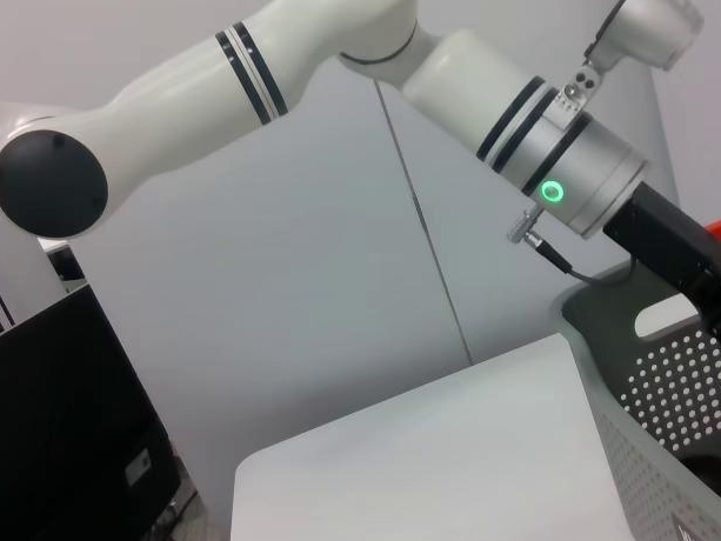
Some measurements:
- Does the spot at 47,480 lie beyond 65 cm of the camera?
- Yep.
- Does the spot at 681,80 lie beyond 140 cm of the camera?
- Nope.
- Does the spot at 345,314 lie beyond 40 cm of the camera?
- Yep.
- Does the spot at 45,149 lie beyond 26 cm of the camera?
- Yep.
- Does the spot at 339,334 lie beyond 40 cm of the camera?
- Yep.
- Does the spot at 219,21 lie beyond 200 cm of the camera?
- Nope.
